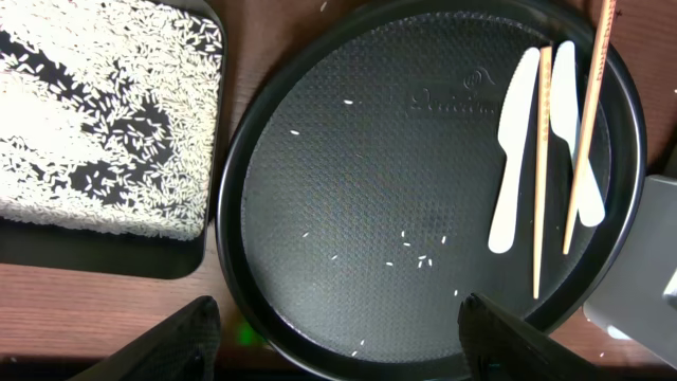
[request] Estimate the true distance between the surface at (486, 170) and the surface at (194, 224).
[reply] Straight line: 9.6 inches.
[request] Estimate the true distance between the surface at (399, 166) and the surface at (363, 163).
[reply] Straight line: 1.2 inches.
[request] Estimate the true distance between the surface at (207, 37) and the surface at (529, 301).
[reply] Straight line: 14.7 inches.
